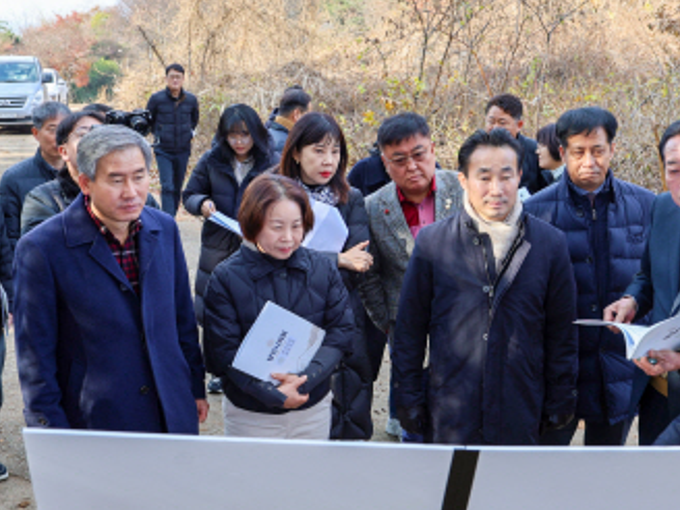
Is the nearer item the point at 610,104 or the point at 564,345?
the point at 564,345

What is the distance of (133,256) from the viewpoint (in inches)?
115

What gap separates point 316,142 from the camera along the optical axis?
410 cm

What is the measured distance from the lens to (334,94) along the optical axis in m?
15.0

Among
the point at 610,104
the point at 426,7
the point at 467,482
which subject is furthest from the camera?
the point at 426,7

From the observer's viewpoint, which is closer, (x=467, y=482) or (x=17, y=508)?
(x=467, y=482)

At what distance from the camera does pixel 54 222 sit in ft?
9.23

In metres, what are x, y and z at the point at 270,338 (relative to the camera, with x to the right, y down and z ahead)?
(-0.26, 0.31, 3.09)

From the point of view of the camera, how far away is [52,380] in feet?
9.23

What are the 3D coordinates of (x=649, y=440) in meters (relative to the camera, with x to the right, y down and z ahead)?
(1.13, 0.68, 3.10)

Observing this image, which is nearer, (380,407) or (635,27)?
(380,407)

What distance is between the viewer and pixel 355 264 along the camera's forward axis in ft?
12.3

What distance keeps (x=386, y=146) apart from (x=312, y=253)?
0.78 m

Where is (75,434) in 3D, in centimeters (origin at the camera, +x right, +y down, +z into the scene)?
(-37, 25, 117)

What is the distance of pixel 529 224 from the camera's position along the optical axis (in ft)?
10.2

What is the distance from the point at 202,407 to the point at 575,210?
5.72 feet

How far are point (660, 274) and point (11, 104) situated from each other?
19487 mm

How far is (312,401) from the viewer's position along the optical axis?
11.0 ft

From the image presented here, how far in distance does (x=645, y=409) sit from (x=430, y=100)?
8876 mm

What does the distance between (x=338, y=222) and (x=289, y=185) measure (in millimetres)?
691

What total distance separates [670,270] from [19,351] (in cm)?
232

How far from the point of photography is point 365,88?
14.0 meters

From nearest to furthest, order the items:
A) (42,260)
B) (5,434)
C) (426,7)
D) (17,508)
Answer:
(42,260)
(17,508)
(5,434)
(426,7)
